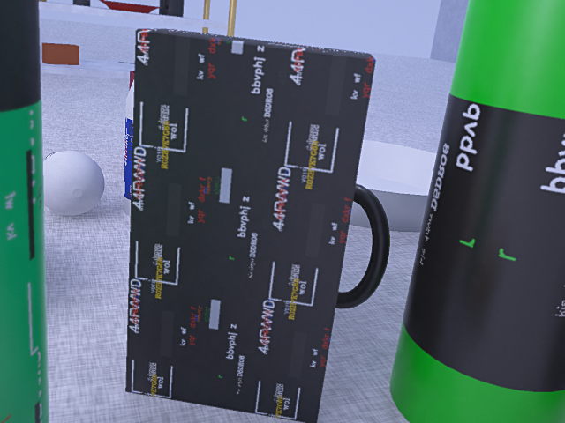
Operator: How much distance separates the camera from pixel 341,93 in centimeters?
Robot: 21.4
Operator: The box located at 239,217 closer than 10 cm to the lens? Answer yes or no.
Robot: no
Operator: How far does the bulb located at 71,182 lie from the point of view of this shot in centimeters?
Robot: 44.8
